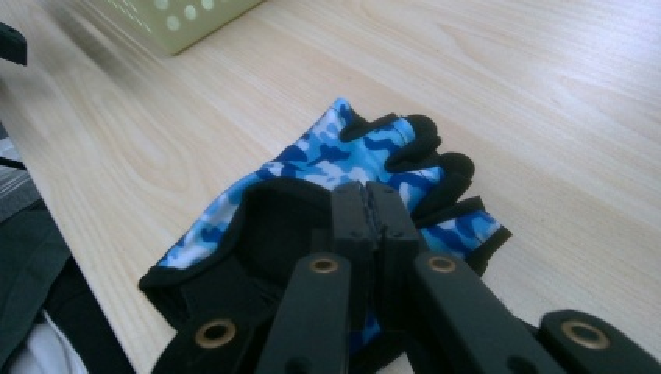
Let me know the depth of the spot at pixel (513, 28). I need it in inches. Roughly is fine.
9 inches
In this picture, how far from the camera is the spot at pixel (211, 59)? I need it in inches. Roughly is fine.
10 inches
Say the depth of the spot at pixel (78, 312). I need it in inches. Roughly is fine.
9 inches
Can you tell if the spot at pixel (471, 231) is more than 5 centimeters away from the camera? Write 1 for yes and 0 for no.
1
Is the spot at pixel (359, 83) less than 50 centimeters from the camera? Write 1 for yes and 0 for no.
1
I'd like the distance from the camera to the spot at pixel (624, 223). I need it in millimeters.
144 millimeters
